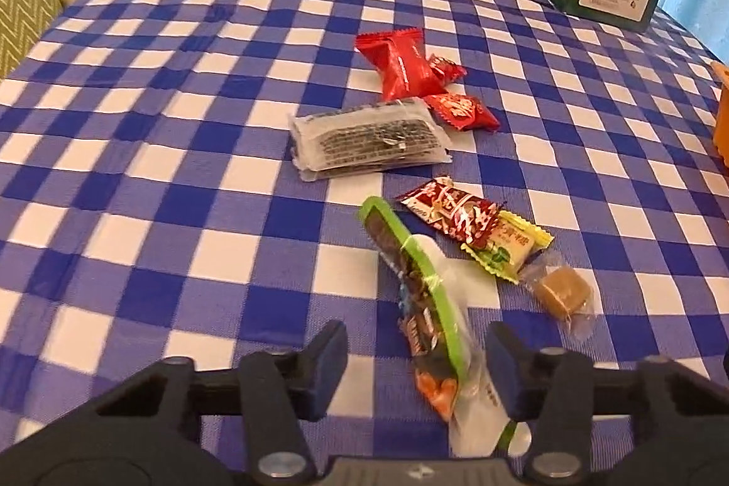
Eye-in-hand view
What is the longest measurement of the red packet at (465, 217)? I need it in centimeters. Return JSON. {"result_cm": 4.4}
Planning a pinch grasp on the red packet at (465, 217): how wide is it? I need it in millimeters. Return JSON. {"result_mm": 24}
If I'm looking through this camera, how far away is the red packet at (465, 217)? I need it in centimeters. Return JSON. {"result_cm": 22.8}
